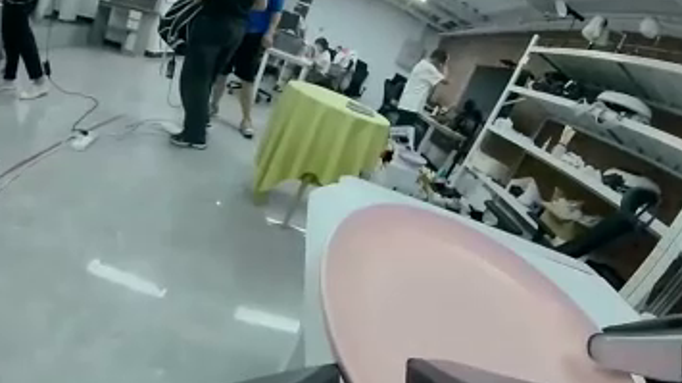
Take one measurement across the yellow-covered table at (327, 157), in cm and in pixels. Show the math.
Real span: about 57.9 cm
Opposite edges: (264, 130), (367, 174)
Apparent span = sqrt((367 - 264)^2 + (174 - 130)^2) = 112 px
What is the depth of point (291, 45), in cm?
327.5
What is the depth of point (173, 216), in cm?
128.0
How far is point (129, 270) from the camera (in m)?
0.924
